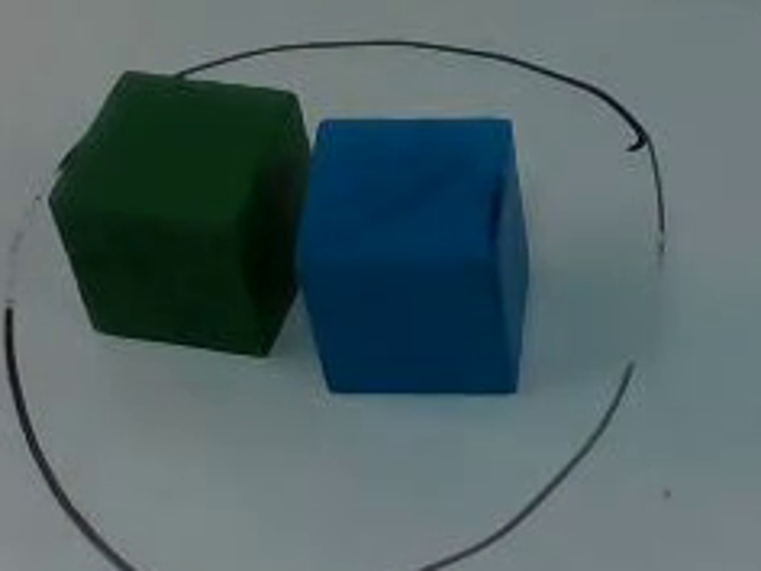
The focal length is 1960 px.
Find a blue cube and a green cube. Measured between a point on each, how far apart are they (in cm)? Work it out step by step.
Blue cube: at (414, 256), depth ≈ 45.6 cm
Green cube: at (185, 211), depth ≈ 47.7 cm
Difference across the image ≈ 5.8 cm
Depth difference = 47.7 - 45.6 = 2.1 cm
Total distance = √(difference across the image² + depth difference²) = √(5.8² + 2.1²) = 6.2 cm
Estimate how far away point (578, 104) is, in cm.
56.8
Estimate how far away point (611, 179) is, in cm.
54.7
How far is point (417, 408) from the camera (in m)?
0.496
